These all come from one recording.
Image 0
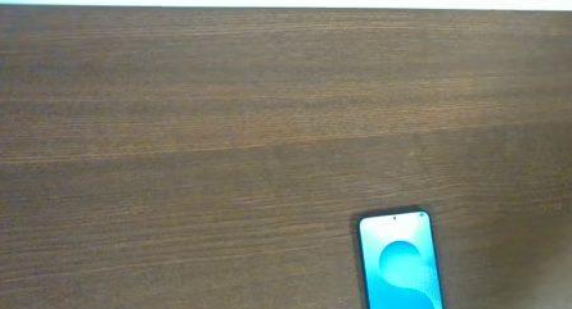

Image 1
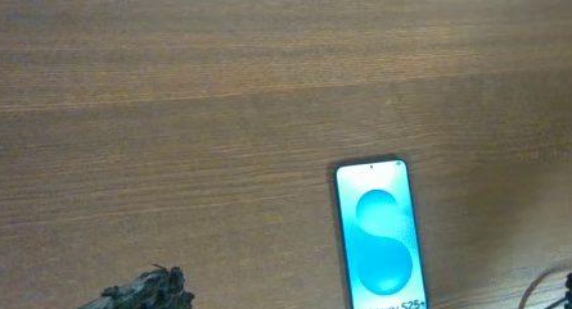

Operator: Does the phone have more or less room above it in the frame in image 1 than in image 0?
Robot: Less
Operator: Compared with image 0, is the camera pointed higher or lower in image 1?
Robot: Lower
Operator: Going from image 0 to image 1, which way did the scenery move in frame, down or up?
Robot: Up
